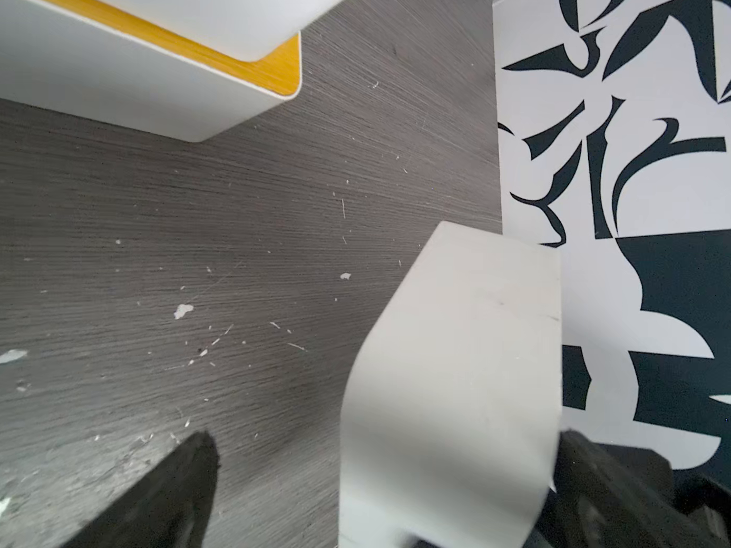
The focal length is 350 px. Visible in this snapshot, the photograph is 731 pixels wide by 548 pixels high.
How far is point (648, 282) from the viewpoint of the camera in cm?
52.1

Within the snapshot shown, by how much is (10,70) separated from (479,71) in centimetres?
58.3

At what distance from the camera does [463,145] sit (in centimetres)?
50.9

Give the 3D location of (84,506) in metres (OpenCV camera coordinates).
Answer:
(-0.137, 0.106, 0.185)

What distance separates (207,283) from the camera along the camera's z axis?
0.230m

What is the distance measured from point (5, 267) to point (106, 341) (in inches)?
2.04

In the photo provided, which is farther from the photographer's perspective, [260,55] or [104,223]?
[104,223]

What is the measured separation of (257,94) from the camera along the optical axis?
0.516ft

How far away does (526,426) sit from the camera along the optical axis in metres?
0.098

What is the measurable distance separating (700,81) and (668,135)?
0.075m

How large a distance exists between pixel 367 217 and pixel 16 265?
245 millimetres

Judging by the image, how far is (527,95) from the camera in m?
0.634

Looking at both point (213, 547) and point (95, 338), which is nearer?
point (95, 338)

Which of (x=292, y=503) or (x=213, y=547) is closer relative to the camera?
(x=213, y=547)

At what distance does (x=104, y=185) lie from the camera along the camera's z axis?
0.624 feet

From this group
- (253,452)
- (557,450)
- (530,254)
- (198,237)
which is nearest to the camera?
(557,450)

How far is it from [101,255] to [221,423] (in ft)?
0.389

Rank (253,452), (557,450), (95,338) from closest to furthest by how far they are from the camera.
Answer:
(557,450) → (95,338) → (253,452)

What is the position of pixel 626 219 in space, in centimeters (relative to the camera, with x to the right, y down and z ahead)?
(41.3, -8.1, 53.8)

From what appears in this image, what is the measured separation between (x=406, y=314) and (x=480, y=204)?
0.478m

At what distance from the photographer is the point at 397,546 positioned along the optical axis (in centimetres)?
12.3

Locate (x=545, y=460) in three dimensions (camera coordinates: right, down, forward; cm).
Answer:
(4.8, 4.6, 9.4)

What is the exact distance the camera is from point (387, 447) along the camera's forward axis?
0.354 feet
